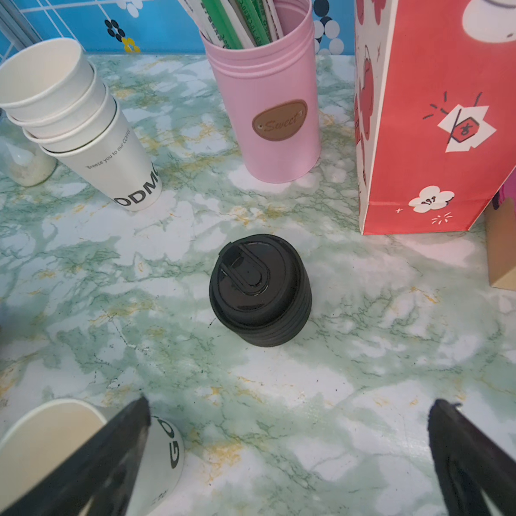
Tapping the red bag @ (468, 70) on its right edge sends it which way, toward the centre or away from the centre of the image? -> toward the centre
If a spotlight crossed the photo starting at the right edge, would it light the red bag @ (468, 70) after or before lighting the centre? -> before
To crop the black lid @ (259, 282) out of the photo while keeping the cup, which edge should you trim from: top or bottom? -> bottom
